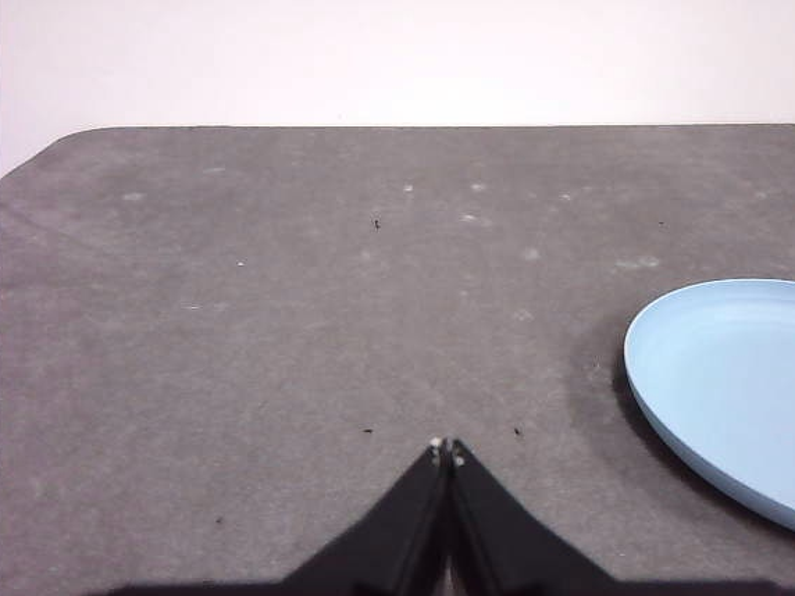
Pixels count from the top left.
the plate at pixel [770, 396] distance from fingertips: 259 millimeters
